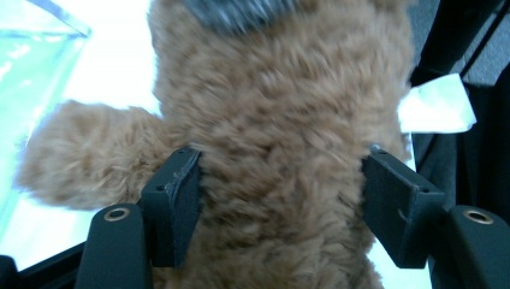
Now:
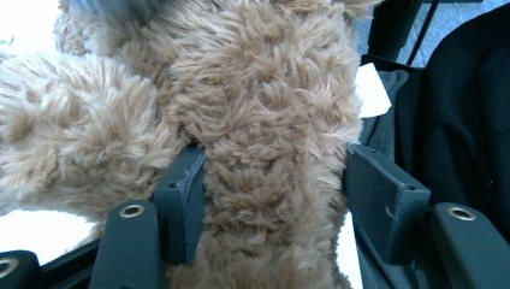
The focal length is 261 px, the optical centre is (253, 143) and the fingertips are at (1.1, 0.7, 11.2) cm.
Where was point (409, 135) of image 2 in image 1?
[475, 157]
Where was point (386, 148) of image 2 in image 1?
[446, 169]
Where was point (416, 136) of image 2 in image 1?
[484, 159]
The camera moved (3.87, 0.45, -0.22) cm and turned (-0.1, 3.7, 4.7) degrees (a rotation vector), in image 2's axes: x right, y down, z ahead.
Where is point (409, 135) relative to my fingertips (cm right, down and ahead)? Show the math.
Same point in image 1: (475, 157)
Lens distortion: small
Without the rotation = (475, 157) rotated by (0.1, -3.7, -4.7) degrees = (448, 139)
Parallax in x = 448 - 409 = 39 px
Pixels from centre = 448 - 253 = 195 px
Depth = (focal length * move right - pixels from centre * move ahead) / parallax = (261 * 3.87 - 195 * (-0.22)) / 39 = (1010.07 - (-42.9)) / 39 = 1052.97 / 39 = 27.0 cm
Right of the camera = (x - centre x) * depth / focal length = (409 - 253) * 27.0 / 261 = 16.1 cm
Down from the camera = (y - centre y) * depth / focal length = (135 - 143) * 27.0 / 261 = -0.8 cm
Offset = (right, down, depth) - fingertips = (16.1, -0.8, 27.0) - (1.1, 0.7, 11.2) = (15.0, -1.5, 15.8) cm
Between the fingers? no
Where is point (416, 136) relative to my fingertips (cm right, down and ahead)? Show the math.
Same point in image 1: (484, 159)
Lens distortion: small
Without the rotation = (484, 159) rotated by (0.1, -3.7, -4.7) degrees = (456, 140)
Parallax in x = 456 - 416 = 40 px
Pixels from centre = 456 - 253 = 203 px
Depth = (focal length * move right - pixels from centre * move ahead) / parallax = (261 * 3.87 - 203 * (-0.22)) / 40 = (1010.07 - (-44.66)) / 40 = 1054.73 / 40 = 26.4 cm
Right of the camera = (x - centre x) * depth / focal length = (416 - 253) * 26.4 / 261 = 16.5 cm
Down from the camera = (y - centre y) * depth / focal length = (136 - 143) * 26.4 / 261 = -0.7 cm
Offset = (right, down, depth) - fingertips = (16.5, -0.7, 26.4) - (1.1, 0.7, 11.2) = (15.4, -1.4, 15.2) cm
Between the fingers? no
